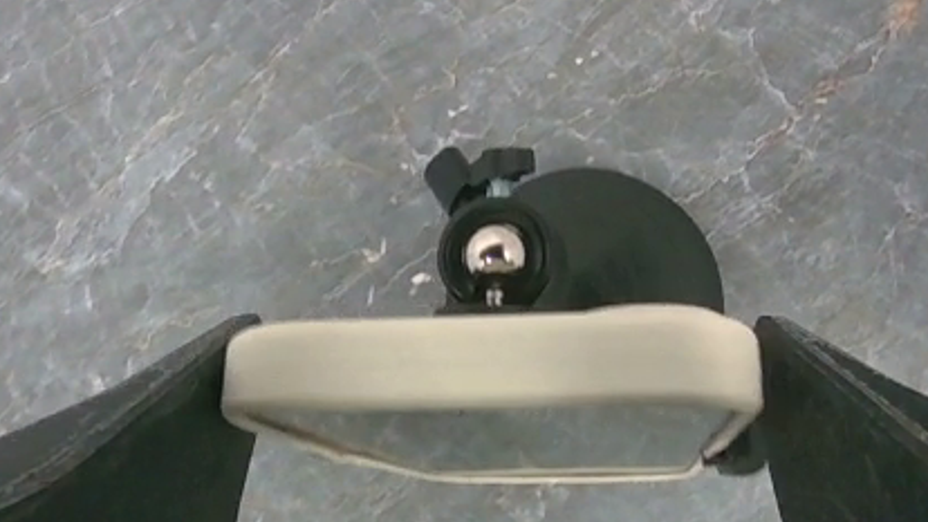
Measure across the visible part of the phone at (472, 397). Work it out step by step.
True size ≈ 7.5 cm
Edge pixels: (220, 405), (760, 388)
Size in pixels = √((760 - 220)² + (405 - 388)²) = 540 px
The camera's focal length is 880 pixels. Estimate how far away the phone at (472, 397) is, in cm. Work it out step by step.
Distance from the camera = focal length · true size / size in pixels = 880 · 7.5 / 540 = 12.2 cm
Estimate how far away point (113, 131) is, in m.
0.42
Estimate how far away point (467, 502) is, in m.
0.36
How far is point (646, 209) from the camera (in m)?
0.36
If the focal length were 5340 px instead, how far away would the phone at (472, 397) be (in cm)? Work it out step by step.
Distance from the camera = focal length · true size / size in pixels = 5340 · 7.5 / 540 = 74.2 cm
